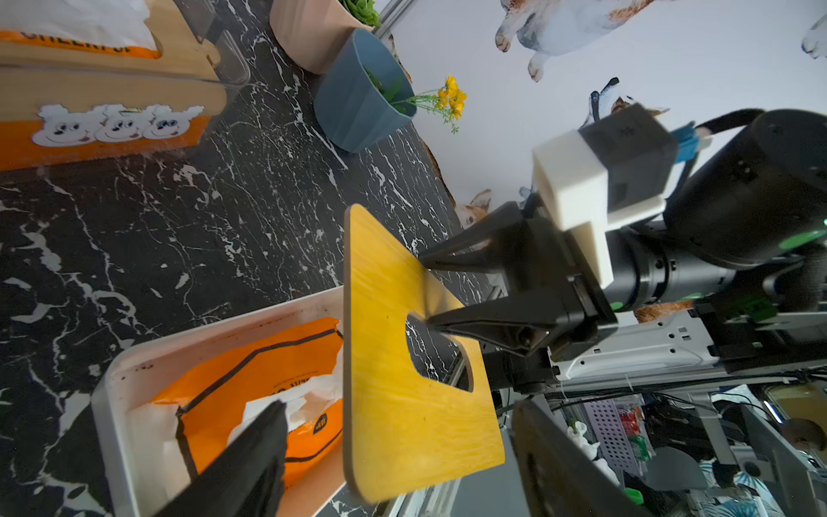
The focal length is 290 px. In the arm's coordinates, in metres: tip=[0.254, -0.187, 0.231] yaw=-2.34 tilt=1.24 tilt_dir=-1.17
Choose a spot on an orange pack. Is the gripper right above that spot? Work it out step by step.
Orange pack: at (268, 367)
Spot straight below the gripper: (367, 420)
Offset right in the picture ≈ 0.015 m (measured in the arm's xy plane; from this camera angle, the point appears left of the landing spot)
Offset up in the picture ≈ 0.040 m
Picture right, in the arm's axes = (cos(yaw), sin(yaw)) = (cos(-2.34), sin(-2.34)) = (-0.696, -0.718)
Picture up, in the arm's axes = (-sin(yaw), cos(yaw)) = (0.718, -0.696)
Move = offset right · picture right + offset up · picture up = 0.015 · (-0.696, -0.718) + 0.040 · (0.718, -0.696) = (0.018, -0.039) m
New position = tip + move = (0.254, -0.187) + (0.018, -0.039) = (0.272, -0.226) m
Length of the move = √(0.018² + (-0.039)²) = 0.043 m
Lined up (within 0.02 m)? 0.043 ≥ 0.02, so no
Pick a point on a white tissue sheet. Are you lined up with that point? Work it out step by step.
White tissue sheet: at (99, 22)
Spot straight below the gripper: (367, 420)
Offset right in the picture ≈ -0.148 m
Offset up in the picture ≈ 0.195 m
Picture right, in the arm's axes = (cos(yaw), sin(yaw)) = (cos(-2.34), sin(-2.34)) = (-0.696, -0.718)
Picture up, in the arm's axes = (-sin(yaw), cos(yaw)) = (0.718, -0.696)
Move = offset right · picture right + offset up · picture up = -0.148 · (-0.696, -0.718) + 0.195 · (0.718, -0.696) = (0.243, -0.029) m
New position = tip + move = (0.254, -0.187) + (0.243, -0.029) = (0.497, -0.216) m
Length of the move = √(0.243² + (-0.029)²) = 0.245 m
Lined up (within 0.02 m)? 0.245 ≥ 0.02, so no
